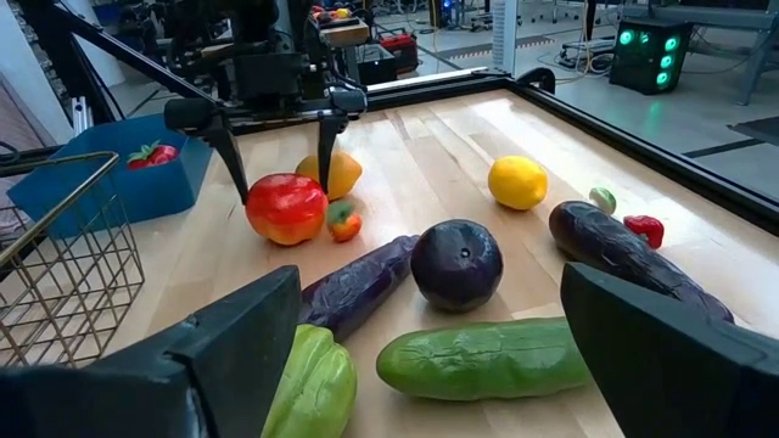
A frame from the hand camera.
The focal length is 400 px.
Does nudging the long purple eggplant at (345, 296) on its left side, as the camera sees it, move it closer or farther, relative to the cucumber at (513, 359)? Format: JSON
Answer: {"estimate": "closer"}
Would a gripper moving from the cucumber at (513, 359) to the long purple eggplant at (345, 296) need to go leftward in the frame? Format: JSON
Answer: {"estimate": "yes"}
